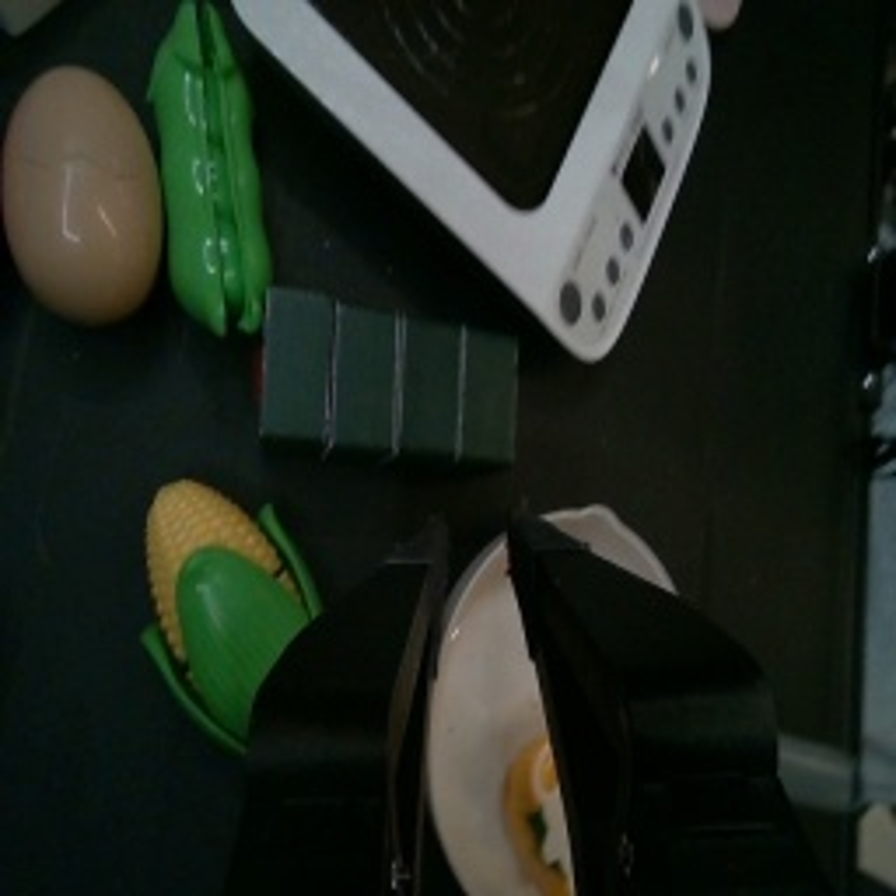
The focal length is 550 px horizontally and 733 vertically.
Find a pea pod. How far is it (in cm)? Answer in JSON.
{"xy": [218, 253], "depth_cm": 17.0}
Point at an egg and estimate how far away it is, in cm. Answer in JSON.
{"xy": [82, 194], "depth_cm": 15.5}
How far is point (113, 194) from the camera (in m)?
0.159
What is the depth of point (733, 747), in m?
0.071
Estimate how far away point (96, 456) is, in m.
0.177
